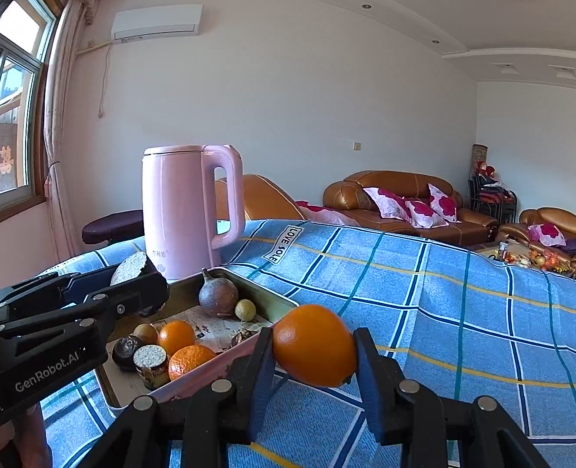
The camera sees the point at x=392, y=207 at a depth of 86.4 in.
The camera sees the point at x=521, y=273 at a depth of 11.8 in.
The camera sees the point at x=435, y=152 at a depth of 124.7 in.
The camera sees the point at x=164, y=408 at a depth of 2.6 in.
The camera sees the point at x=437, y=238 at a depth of 83.9 in.
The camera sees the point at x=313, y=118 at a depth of 97.1 in.
